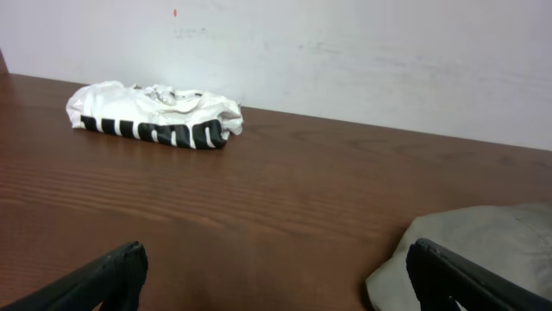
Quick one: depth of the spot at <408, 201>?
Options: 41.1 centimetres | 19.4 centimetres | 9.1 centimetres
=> 41.1 centimetres
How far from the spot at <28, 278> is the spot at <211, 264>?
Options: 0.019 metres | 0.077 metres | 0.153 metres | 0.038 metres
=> 0.153 metres
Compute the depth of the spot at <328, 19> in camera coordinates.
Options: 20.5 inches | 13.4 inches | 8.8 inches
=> 20.5 inches
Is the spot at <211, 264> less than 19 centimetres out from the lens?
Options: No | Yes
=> No
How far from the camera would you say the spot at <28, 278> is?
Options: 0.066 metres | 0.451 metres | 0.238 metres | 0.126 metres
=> 0.238 metres
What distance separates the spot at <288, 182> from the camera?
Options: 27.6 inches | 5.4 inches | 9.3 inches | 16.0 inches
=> 16.0 inches
